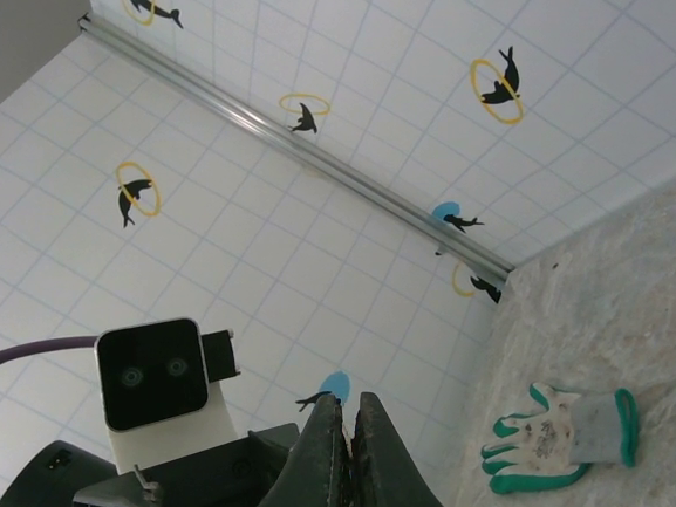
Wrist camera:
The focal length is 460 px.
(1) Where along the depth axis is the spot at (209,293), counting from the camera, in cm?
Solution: 77.7 centimetres.
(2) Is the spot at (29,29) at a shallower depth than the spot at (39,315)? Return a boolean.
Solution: False
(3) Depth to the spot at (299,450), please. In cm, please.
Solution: 6.9 centimetres.
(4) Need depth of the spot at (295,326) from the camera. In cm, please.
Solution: 79.6 centimetres.
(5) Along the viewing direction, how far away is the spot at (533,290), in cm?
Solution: 74.0 centimetres.
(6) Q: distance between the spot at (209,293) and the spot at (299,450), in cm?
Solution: 74.0 centimetres.
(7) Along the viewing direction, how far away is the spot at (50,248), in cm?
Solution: 73.8 centimetres.
